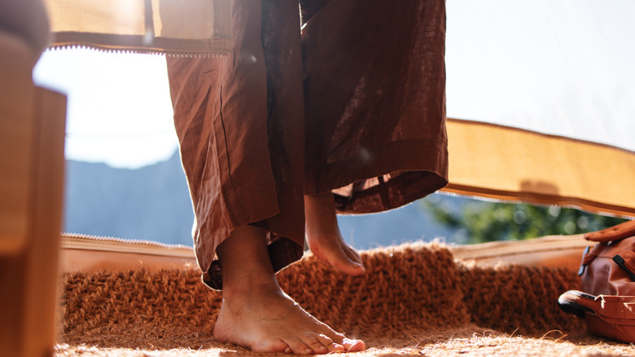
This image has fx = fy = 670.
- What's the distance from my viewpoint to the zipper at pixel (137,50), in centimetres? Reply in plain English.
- The zipper at pixel (137,50) is at a depth of 94.1 centimetres.
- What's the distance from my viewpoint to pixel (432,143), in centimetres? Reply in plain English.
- Pixel (432,143) is at a depth of 118.7 centimetres.
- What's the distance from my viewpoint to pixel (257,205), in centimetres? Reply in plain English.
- Pixel (257,205) is at a depth of 104.7 centimetres.
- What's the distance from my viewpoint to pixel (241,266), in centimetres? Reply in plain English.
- Pixel (241,266) is at a depth of 111.5 centimetres.
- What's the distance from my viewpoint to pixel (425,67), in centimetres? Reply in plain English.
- Pixel (425,67) is at a depth of 123.7 centimetres.
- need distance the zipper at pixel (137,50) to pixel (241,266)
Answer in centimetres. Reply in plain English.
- The direct distance between the zipper at pixel (137,50) and pixel (241,266) works out to 39.1 centimetres.
